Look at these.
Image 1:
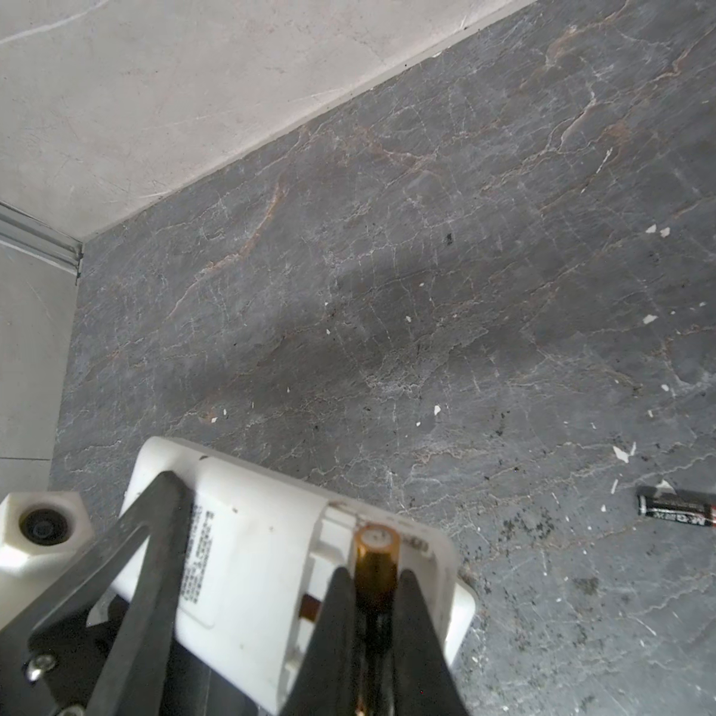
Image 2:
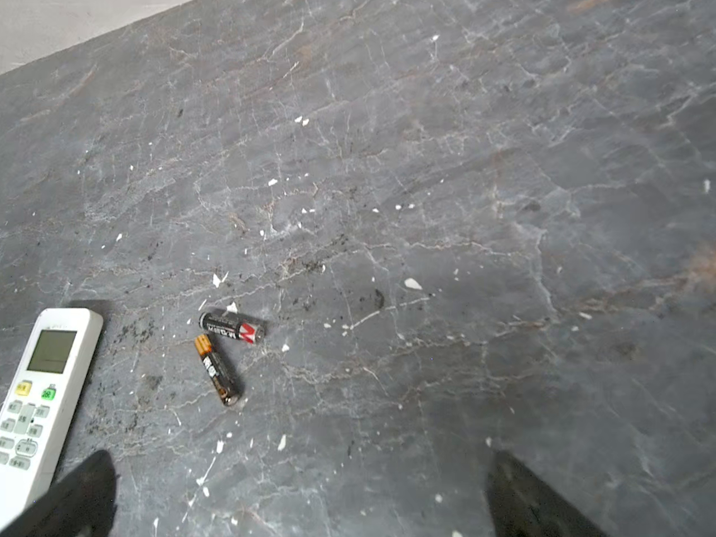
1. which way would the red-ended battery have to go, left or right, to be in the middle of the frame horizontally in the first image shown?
left
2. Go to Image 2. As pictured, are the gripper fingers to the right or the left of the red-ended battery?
right
